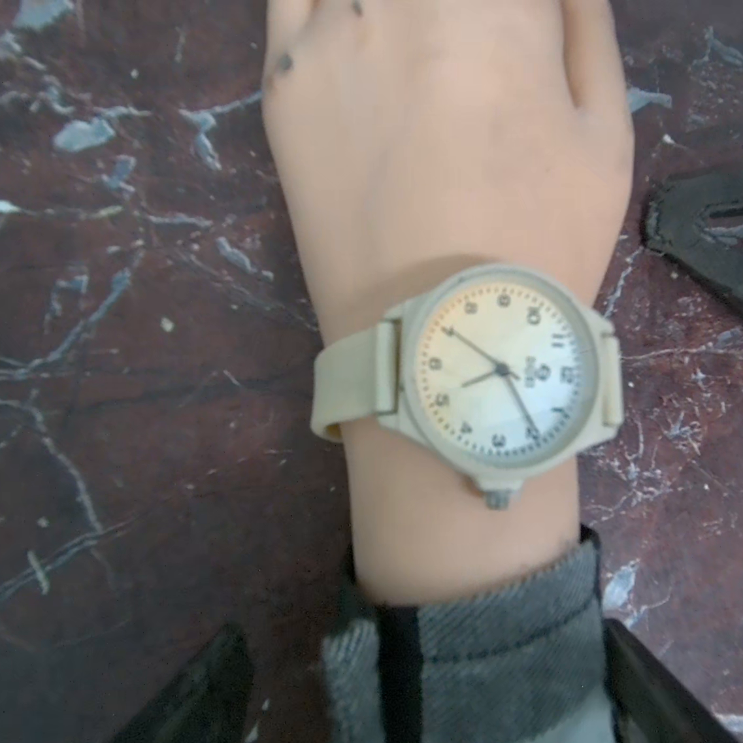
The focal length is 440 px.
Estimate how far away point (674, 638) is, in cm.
12.9
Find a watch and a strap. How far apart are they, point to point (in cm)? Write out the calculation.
Watch: pixel (481, 368), depth ~ 7.4 cm
Strap: pixel (368, 396), depth ~ 8.0 cm
Difference in the image plane ~ 2.0 cm
Depth difference = 8.0 - 7.4 = 0.6 cm
Distance = sqrt(difference in the image plane**2 + depth difference**2) = sqrt(2.0**2 + 0.6**2) = 2.1 cm
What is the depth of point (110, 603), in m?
0.101
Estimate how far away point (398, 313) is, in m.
0.079
